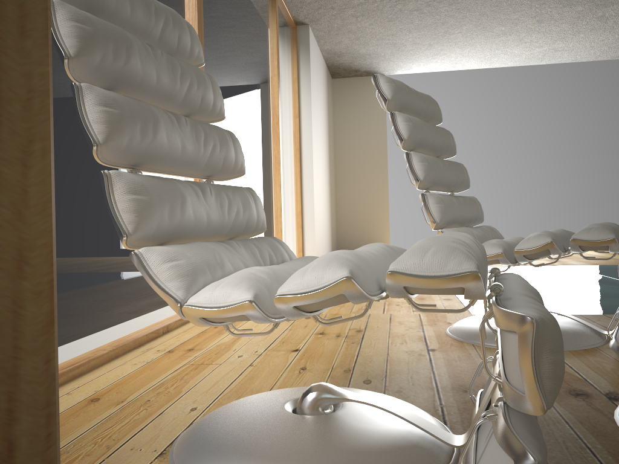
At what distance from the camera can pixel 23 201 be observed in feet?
1.19

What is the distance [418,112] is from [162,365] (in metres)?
1.36

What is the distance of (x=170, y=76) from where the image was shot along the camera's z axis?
1.15 metres

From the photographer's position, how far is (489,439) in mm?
791

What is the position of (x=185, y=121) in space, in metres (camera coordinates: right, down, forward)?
(-0.26, -0.20, 1.13)

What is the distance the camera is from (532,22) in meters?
5.58

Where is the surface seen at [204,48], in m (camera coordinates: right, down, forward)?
(-0.53, -0.84, 2.68)

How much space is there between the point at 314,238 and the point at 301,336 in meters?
3.44

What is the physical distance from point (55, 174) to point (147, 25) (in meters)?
0.56

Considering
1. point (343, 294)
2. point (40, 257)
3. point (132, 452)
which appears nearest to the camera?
point (40, 257)

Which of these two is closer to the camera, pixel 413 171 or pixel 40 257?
pixel 40 257

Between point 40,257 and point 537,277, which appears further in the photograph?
point 537,277

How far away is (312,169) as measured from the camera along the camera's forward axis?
5.44 metres

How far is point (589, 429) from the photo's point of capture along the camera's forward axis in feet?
3.48

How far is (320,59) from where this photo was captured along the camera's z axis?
20.7 feet

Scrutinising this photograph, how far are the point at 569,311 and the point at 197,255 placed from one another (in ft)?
6.62

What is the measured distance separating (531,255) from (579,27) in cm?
510

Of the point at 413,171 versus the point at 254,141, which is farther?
the point at 254,141

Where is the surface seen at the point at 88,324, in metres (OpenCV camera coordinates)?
(-0.68, 0.33, 1.64)

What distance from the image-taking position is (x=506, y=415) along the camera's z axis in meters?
0.76

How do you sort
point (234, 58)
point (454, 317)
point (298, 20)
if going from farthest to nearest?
point (298, 20)
point (234, 58)
point (454, 317)

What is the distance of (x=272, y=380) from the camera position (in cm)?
145

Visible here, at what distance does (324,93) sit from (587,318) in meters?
4.93
